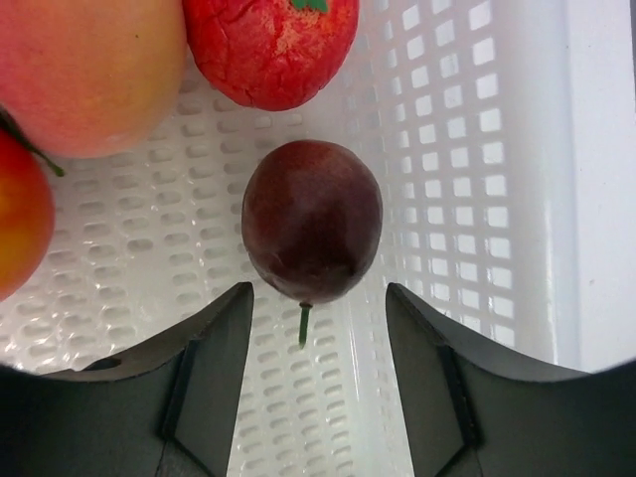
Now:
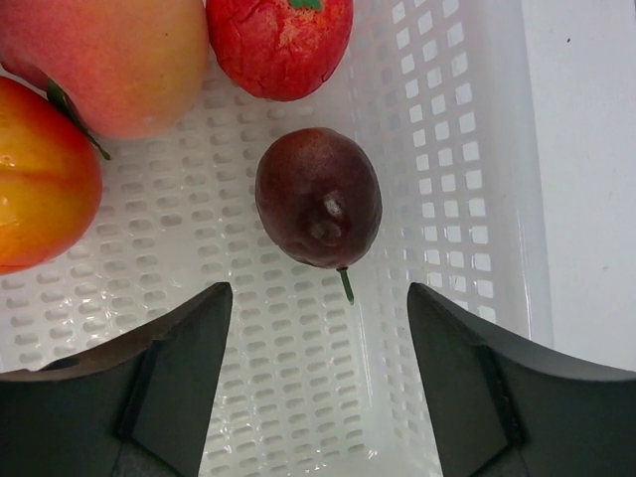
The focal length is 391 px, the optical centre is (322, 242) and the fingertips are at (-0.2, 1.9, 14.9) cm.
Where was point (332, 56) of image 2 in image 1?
[335, 65]
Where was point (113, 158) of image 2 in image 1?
[67, 173]
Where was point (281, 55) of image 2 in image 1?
[278, 64]
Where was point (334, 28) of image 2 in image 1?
[340, 33]
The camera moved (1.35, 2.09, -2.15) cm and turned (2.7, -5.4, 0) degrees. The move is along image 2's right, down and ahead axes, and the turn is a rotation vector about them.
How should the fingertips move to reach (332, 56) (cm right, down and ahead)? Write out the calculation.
In image 1: (335, 65)
Lens distortion: small
With the camera's turn undone = (335, 65) rotated by (-2.7, 5.4, 0) degrees = (371, 86)
Parallax in x = 371 - 332 = 39 px
Pixels from centre = 371 - 322 = 49 px
Depth = (focal length * move right - pixels from centre * move ahead) / parallax = (391 * 1.35 - 49 * (-2.15)) / 39 = (527.85 - (-105.35)) / 39 = 633.2 / 39 = 16.2 cm
Right of the camera = (x - centre x) * depth / focal length = (332 - 322) * 16.2 / 391 = 0.4 cm
Down from the camera = (y - centre y) * depth / focal length = (56 - 242) * 16.2 / 391 = -7.7 cm
Offset = (right, down, depth) - fingertips = (0.4, -7.7, 16.2) - (-0.2, 1.9, 14.9) = (0.6, -9.6, 1.3) cm
Between the fingers? no
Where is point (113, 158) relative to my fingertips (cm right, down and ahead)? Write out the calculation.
In image 1: (67, 173)
Lens distortion: small
With the camera's turn undone = (67, 173) rotated by (-2.7, 5.4, 0) degrees = (118, 195)
Parallax in y = 195 - 158 = 37 px
Pixels from centre = 195 - 242 = -47 px
Depth = (focal length * move down - pixels from centre * move ahead) / parallax = (391 * 2.09 - (-47) * (-2.15)) / 37 = (817.19 - 101.05) / 37 = 716.14 / 37 = 19.4 cm
Right of the camera = (x - centre x) * depth / focal length = (113 - 322) * 19.4 / 391 = -10.4 cm
Down from the camera = (y - centre y) * depth / focal length = (158 - 242) * 19.4 / 391 = -4.2 cm
Offset = (right, down, depth) - fingertips = (-10.4, -4.2, 19.4) - (-0.2, 1.9, 14.9) = (-10.2, -6.1, 4.5) cm
Between the fingers? no
